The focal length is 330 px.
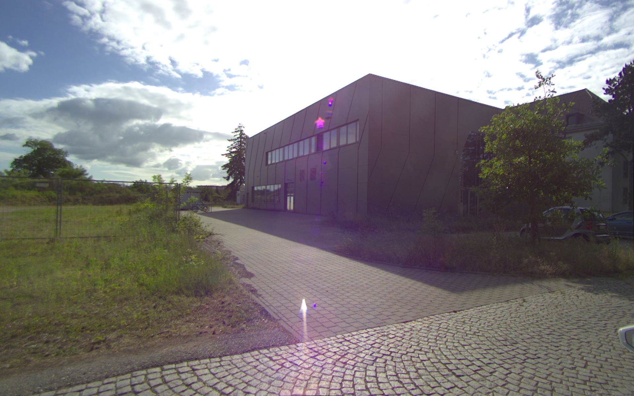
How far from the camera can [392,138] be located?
24.0 meters

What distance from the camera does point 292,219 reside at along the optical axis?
19.0 meters

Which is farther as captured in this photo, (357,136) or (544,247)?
(357,136)

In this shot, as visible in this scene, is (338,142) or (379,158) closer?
(379,158)

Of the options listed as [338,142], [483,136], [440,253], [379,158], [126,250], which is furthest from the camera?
[338,142]

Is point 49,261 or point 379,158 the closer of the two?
point 49,261

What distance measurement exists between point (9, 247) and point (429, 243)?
10.3 meters

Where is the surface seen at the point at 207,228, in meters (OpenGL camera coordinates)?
(-4.53, -1.09, -13.19)

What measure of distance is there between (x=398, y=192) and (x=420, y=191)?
2.34 meters

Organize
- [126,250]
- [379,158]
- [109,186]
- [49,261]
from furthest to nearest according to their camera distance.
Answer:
1. [109,186]
2. [379,158]
3. [126,250]
4. [49,261]

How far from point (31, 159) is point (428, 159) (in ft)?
268

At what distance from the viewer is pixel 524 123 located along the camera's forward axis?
32.9ft

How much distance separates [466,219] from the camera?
1734 cm

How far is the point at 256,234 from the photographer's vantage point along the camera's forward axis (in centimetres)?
1218

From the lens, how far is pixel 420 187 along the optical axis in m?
25.6

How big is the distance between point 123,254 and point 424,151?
23.0 meters

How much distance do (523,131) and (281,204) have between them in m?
28.1

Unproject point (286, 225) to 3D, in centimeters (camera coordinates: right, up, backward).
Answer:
(-158, -117, -1579)

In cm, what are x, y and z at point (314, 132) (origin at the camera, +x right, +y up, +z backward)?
(-46, 605, -3026)

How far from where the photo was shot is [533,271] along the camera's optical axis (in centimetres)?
734

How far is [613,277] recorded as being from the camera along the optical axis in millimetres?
7082

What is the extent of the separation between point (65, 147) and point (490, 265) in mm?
91279

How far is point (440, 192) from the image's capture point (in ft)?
87.3
